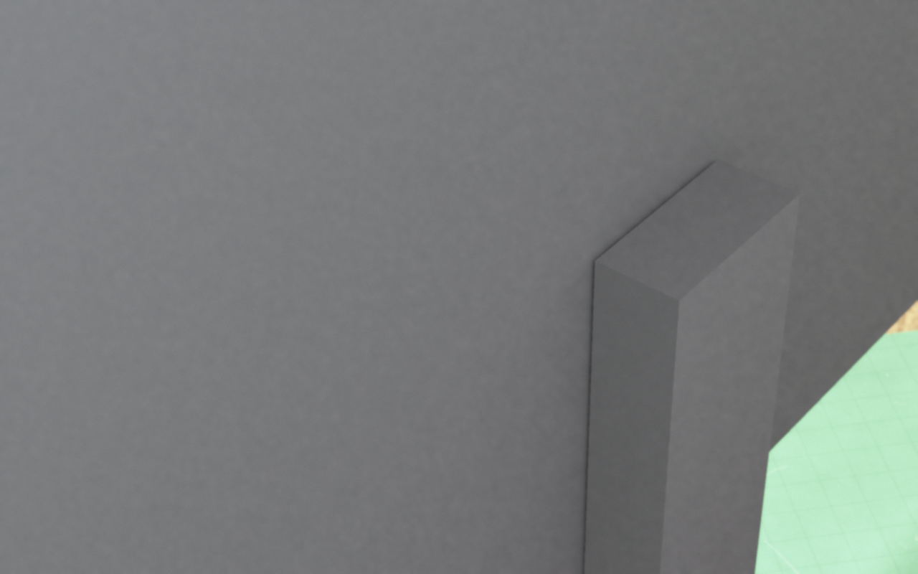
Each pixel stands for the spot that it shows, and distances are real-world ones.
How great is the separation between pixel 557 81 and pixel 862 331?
0.262m

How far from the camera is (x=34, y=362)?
315mm

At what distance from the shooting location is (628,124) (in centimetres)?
44.8

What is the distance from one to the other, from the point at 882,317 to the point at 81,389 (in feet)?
1.274

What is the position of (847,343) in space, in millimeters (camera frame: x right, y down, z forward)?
(132, 19, 632)

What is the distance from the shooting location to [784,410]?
2.002 ft

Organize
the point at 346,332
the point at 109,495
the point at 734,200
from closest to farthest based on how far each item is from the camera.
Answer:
the point at 109,495 → the point at 346,332 → the point at 734,200

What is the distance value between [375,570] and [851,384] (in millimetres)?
448

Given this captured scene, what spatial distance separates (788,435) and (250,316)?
1.622 ft

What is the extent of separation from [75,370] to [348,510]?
10.7 cm

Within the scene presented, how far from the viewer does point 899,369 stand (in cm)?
84.5

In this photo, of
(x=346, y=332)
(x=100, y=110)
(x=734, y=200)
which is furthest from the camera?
(x=734, y=200)

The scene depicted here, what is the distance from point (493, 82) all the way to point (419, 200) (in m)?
0.030

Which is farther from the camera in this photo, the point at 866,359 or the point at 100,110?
the point at 866,359

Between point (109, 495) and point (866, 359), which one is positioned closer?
point (109, 495)

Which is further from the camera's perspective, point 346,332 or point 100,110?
point 346,332

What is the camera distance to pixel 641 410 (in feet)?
1.562

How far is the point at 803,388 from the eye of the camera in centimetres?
61.6

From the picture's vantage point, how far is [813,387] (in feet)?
2.045

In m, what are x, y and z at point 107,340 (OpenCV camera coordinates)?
(-0.062, 0.009, 0.327)

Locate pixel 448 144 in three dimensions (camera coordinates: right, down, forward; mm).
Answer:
(-2, -30, 389)

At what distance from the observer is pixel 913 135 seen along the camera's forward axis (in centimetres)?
60.3

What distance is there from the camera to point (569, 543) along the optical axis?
1.695 feet
